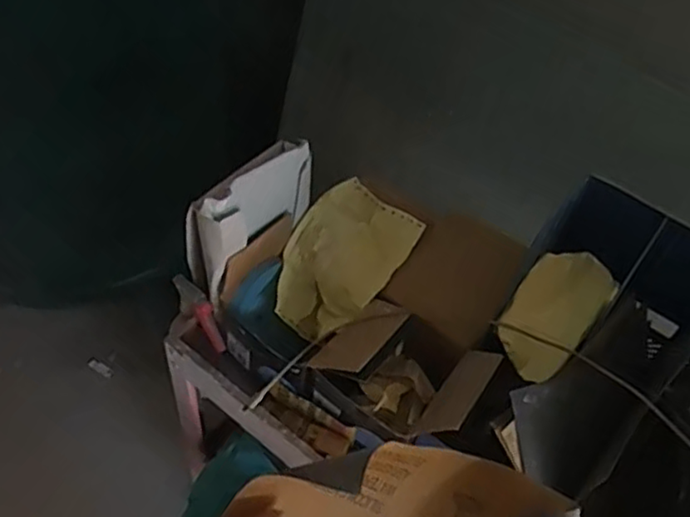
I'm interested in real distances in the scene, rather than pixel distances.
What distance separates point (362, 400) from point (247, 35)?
1078 mm

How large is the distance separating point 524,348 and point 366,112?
611 mm

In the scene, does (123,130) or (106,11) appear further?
(123,130)

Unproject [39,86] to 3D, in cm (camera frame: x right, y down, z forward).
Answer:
(-60.2, -33.8, 131.2)

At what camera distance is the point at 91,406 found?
162.0cm

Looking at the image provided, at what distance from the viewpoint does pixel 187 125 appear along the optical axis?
156.1cm

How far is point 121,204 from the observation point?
59.34 inches

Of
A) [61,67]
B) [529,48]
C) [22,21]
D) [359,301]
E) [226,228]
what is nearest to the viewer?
[226,228]

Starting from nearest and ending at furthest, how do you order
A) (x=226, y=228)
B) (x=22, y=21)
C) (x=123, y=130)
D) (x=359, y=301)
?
(x=226, y=228) → (x=359, y=301) → (x=22, y=21) → (x=123, y=130)

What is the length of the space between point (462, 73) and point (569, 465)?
2.239 feet

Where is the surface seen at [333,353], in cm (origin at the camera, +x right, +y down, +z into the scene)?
(-1.2, 10.6, 73.9)

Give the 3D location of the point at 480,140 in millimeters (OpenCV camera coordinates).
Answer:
(228, -200, 1121)

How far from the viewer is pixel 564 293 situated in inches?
27.70

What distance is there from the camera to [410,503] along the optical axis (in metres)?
0.35

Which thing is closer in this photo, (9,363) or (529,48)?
(529,48)

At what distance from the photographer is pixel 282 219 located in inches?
30.92

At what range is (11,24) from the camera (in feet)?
3.85

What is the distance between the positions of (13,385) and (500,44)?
127.3 centimetres

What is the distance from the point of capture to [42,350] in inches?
60.79

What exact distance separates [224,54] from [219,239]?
3.173 ft

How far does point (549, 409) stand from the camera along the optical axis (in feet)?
2.03

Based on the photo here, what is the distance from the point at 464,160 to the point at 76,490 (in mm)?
1274
